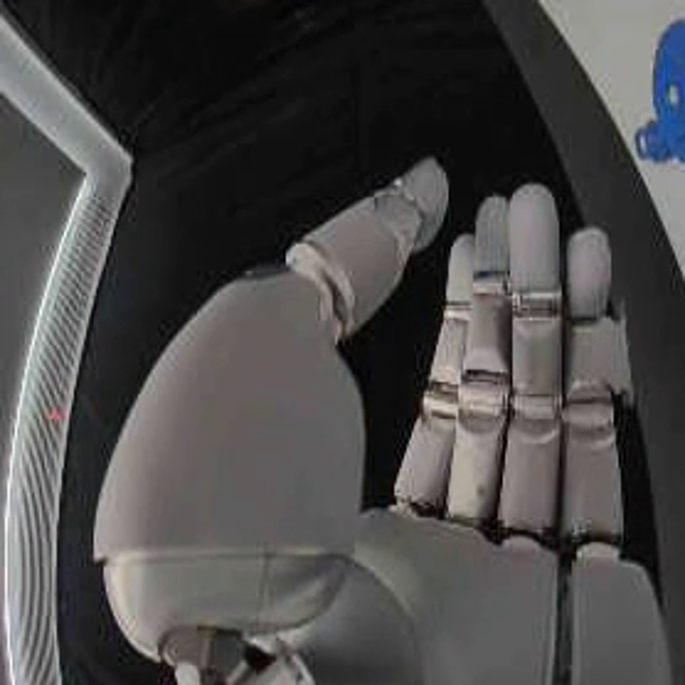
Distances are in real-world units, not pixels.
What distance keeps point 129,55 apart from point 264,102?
699 millimetres

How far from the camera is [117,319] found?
44.99 inches

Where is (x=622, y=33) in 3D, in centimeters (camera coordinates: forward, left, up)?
(13.0, -18.2, 16.5)

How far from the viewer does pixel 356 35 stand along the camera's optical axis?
0.934 meters

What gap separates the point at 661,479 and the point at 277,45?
1.485m

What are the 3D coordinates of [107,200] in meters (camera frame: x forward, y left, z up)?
(1.274, 1.098, 0.498)

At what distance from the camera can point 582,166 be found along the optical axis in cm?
26.7

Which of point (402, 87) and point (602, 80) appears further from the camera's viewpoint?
point (402, 87)

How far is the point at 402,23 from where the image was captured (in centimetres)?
85.8

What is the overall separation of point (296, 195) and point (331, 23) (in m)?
0.656

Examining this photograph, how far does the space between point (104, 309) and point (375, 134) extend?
120.8 centimetres

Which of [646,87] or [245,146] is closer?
[646,87]

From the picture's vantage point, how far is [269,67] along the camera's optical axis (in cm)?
109.4

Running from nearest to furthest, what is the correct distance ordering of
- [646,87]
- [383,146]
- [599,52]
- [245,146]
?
[646,87]
[599,52]
[383,146]
[245,146]

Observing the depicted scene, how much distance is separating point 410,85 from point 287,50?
23.66 inches

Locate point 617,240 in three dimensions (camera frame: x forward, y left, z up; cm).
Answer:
(22.8, -24.7, 7.2)

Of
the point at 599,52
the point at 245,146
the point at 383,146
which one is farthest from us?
the point at 245,146

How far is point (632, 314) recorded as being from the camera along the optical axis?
224mm

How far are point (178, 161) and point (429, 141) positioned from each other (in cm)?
103.9

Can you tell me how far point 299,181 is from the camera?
87.8cm

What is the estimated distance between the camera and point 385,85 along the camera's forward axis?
826mm

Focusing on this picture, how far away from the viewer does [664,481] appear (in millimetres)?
190
